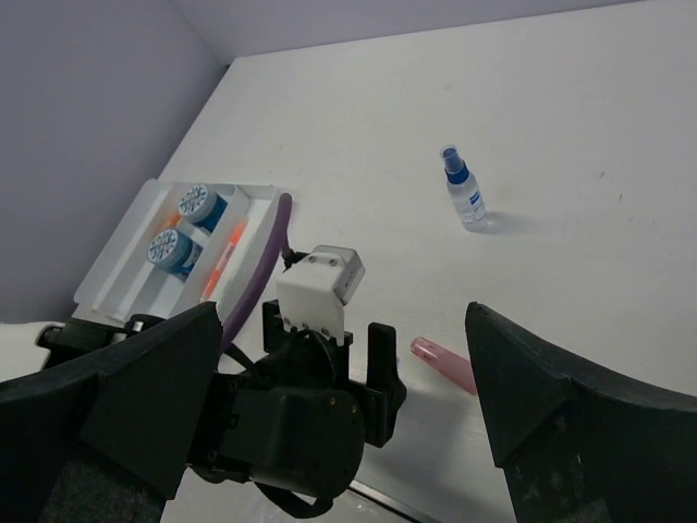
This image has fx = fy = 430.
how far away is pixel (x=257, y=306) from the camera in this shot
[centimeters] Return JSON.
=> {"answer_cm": 60.3}
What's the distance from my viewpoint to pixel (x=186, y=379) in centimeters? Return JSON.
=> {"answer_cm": 12.0}
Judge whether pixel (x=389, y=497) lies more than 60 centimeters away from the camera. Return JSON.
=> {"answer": false}
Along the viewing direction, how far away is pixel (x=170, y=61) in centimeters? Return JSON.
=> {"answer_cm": 92.5}
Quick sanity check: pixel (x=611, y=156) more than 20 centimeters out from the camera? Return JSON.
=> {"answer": true}
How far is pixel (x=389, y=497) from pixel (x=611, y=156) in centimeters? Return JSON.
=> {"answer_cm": 44.3}
